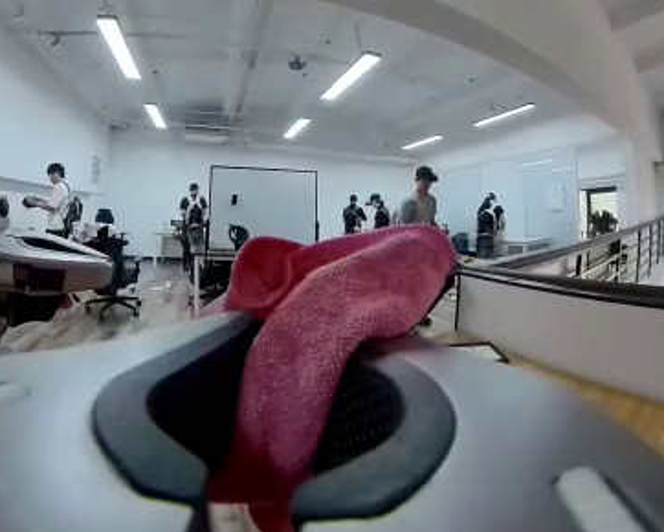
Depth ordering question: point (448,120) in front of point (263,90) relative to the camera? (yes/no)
no
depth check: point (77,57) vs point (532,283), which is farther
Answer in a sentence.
Point (77,57) is the farther one.
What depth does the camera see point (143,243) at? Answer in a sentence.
That's 512 cm.
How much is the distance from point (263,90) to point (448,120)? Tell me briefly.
Around 440 cm.
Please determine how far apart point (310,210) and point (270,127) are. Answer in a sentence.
My estimate is 314 cm.
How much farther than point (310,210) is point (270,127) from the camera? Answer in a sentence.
I'd say 200 cm.
